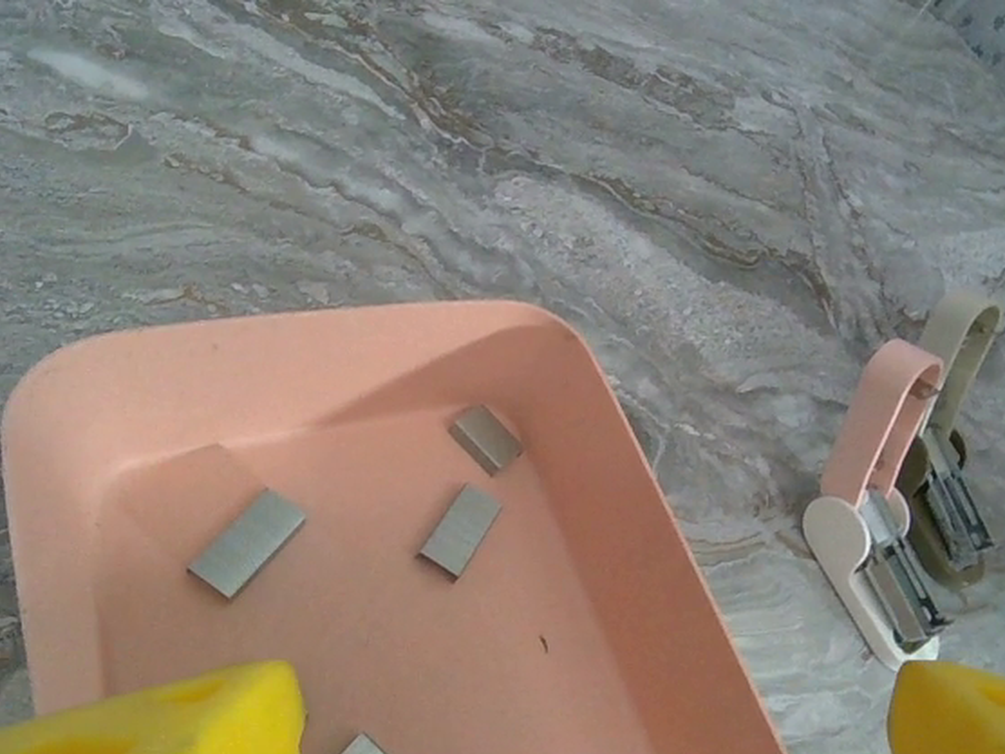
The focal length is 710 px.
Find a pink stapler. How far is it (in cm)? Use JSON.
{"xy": [879, 461], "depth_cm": 24.5}
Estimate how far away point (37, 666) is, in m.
0.112
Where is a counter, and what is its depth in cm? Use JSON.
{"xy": [543, 163], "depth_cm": 30.0}
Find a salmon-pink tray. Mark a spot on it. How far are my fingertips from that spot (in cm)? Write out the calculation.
Where the fingertips would meet: pixel (595, 702), depth ≈ 9.3 cm
Salmon-pink tray: pixel (613, 407), depth ≈ 19.0 cm
Ahead = object depth - fingertip depth = 19.0 - 9.3 = 9.7 cm
Right of the fingertips ≈ 0.6 cm
Down from the fingertips ≈ -4.2 cm
Distance = sqrt(ahead^2 + right^2 + down^2) = sqrt(9.7^2 + 0.6^2 + (-4.2)^2) = 10.6 cm
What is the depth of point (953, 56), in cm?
59.9
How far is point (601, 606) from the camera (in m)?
0.203
